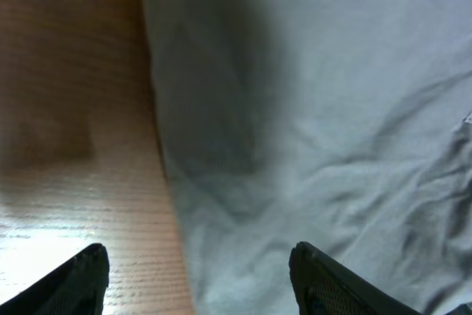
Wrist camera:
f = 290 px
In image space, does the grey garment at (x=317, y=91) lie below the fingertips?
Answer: No.
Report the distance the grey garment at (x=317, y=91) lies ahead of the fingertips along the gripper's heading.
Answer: It's 0.089m.
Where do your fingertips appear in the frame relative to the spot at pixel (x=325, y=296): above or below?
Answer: In the frame, the fingertips are above the spot at pixel (x=325, y=296).
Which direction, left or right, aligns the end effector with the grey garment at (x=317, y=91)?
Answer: From what I can see, right.
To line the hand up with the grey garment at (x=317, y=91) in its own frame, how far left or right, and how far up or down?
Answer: Go 0.066m right and 0.036m up.
